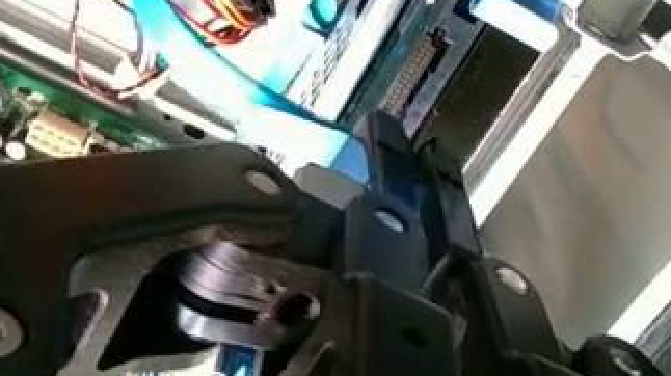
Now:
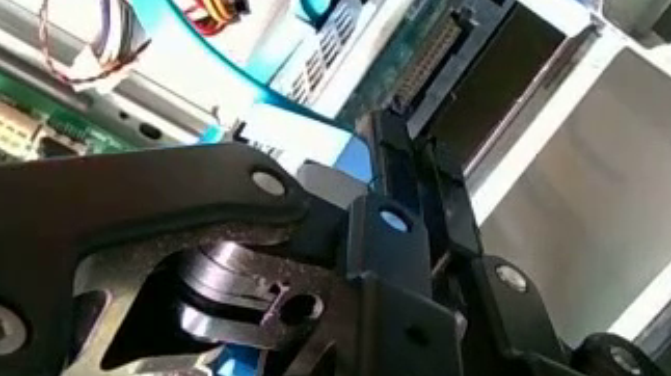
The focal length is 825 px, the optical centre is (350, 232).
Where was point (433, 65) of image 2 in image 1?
[415, 80]
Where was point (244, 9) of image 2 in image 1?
[270, 12]
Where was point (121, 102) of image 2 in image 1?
[164, 106]
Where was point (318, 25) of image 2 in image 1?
[327, 34]
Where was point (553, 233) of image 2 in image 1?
[581, 222]
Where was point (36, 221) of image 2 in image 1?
on the gripper
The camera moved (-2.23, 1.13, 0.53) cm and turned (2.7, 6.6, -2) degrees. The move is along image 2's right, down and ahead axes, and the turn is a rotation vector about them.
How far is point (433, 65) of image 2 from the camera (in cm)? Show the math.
In image 1: (415, 80)
Lens distortion: small
Corrected for the turn = (415, 80) rotated by (-2.7, -6.6, 2) degrees = (324, 121)
Disparity in x = 324 - 433 = -109 px
Pixels from centre = 324 - 350 = -26 px
Depth = (focal length · move right - pixels from centre · move ahead) / disparity = (825 · (-2.23) - (-26) · 0.53) / (-109) = (-1839.75 - (-13.78)) / (-109) = -1825.97 / (-109) = 16.8 cm
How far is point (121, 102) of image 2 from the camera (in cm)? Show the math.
In image 1: (164, 106)
Lens distortion: small
Corrected for the turn = (164, 106) rotated by (-2.7, -6.6, 2) degrees = (67, 134)
Disparity in x = 67 - 121 = -54 px
Pixels from centre = 67 - 350 = -283 px
Depth = (focal length · move right - pixels from centre · move ahead) / disparity = (825 · (-2.23) - (-283) · 0.53) / (-54) = (-1839.75 - (-149.99)) / (-54) = -1689.76 / (-54) = 31.3 cm
